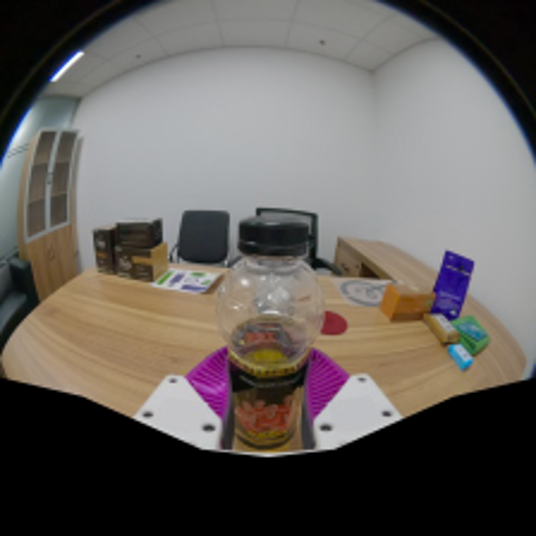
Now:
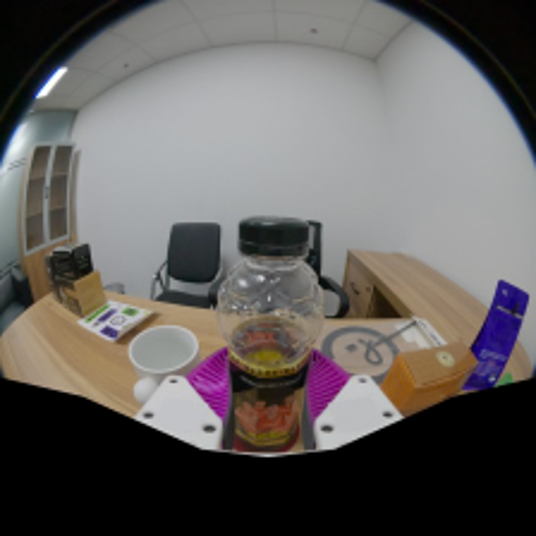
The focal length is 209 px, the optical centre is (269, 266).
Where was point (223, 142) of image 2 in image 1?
[231, 139]
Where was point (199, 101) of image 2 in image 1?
[209, 99]
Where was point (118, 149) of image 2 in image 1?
[125, 138]
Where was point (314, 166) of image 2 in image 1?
[310, 165]
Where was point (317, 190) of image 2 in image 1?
[311, 186]
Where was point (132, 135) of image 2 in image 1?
[141, 125]
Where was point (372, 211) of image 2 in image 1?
[357, 206]
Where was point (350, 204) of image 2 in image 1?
[339, 199]
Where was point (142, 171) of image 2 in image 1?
[150, 160]
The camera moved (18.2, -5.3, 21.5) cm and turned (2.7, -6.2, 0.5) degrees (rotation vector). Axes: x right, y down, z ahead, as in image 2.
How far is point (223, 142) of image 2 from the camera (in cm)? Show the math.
Match in image 1: (231, 139)
Lens distortion: too large to triangulate
Estimated depth ≈ 132.5 cm
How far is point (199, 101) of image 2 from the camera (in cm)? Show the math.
Match in image 1: (209, 99)
Lens distortion: too large to triangulate
Estimated depth ≈ 121.0 cm
